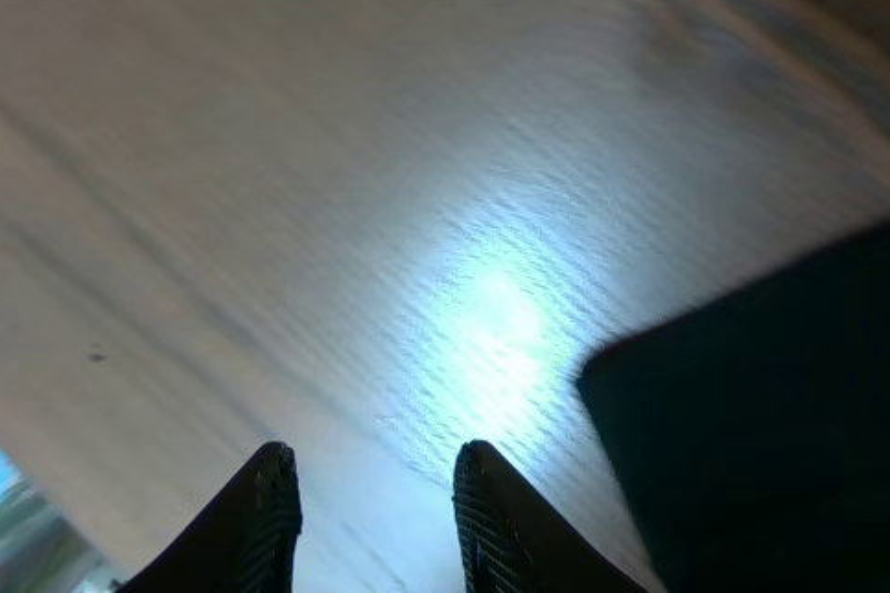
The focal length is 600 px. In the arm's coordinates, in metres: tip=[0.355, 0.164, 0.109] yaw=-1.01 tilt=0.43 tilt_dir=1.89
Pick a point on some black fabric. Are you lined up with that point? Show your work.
Black fabric: at (774, 407)
Going straight down, the gripper lands at: (523, 249)
Error right in the picture ≈ 0.080 m
Error up in the picture ≈ -0.038 m
Picture right, in the arm's axes = (cos(yaw), sin(yaw)) = (cos(-1.01), sin(-1.01)) = (0.532, -0.847)
Picture up, in the arm's axes = (-sin(yaw), cos(yaw)) = (0.847, 0.532)
Move = error right × picture right + error up × picture up = 0.080 × (0.532, -0.847) + (-0.038) × (0.847, 0.532) = (0.010, -0.088) m
Target = tip + move = (0.355, 0.164) + (0.010, -0.088) = (0.365, 0.076) m
Distance to move = √(0.010² + (-0.088)²) = 0.089 m
Lined up (within 0.02 m)? 0.089 ≥ 0.02, so no
